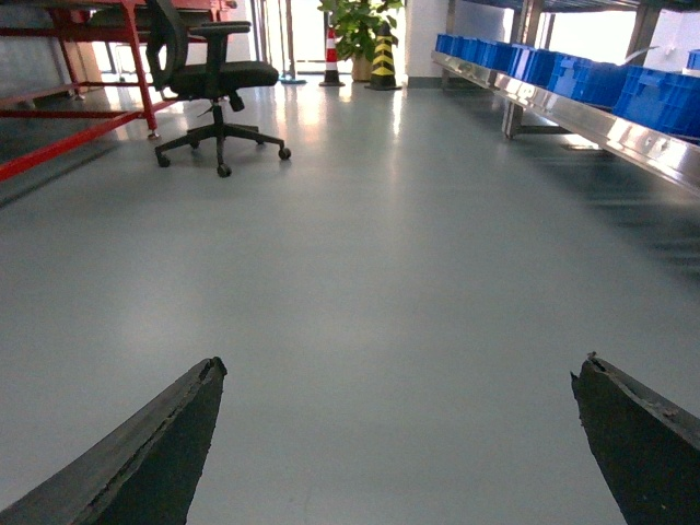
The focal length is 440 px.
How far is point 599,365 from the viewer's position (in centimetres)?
9.1

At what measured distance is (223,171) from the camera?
2.017 meters

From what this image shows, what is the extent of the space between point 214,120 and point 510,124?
1.679 m

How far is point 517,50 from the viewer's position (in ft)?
7.306

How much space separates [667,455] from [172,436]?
3.36 inches

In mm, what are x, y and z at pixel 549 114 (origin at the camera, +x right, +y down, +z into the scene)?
(800, -658, 1807)

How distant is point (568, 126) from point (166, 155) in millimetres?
1943

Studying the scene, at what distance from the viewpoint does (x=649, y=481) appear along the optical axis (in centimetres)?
7.7

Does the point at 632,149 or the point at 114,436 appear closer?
the point at 114,436

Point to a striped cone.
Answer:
(382, 60)

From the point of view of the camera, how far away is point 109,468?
68mm

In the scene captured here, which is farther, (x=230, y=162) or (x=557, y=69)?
(x=230, y=162)

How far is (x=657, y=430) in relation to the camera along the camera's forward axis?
7.4 centimetres

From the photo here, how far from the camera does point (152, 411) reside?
81 mm

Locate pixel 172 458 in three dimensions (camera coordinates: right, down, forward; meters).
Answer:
(-0.034, 0.034, 0.081)

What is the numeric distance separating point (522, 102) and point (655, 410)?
2.292 meters

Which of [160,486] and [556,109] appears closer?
[160,486]

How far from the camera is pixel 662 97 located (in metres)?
1.278
